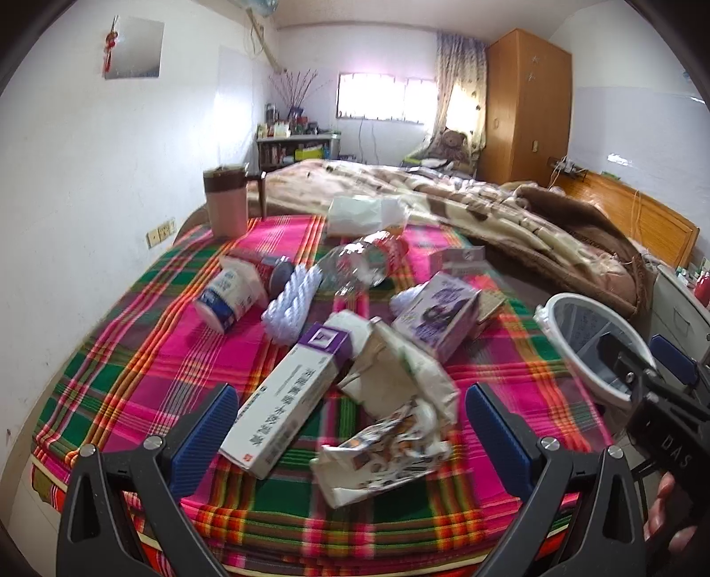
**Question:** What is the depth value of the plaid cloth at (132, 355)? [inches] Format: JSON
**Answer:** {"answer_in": 8.5}

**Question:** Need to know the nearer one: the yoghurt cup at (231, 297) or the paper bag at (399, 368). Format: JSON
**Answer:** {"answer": "paper bag"}

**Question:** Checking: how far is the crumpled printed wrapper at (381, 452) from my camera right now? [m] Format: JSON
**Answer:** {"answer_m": 0.147}

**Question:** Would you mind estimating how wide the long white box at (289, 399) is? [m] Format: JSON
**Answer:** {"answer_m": 0.039}

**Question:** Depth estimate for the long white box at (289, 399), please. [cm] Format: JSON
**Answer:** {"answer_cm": 17.1}

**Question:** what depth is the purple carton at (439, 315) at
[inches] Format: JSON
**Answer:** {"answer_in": 8.9}

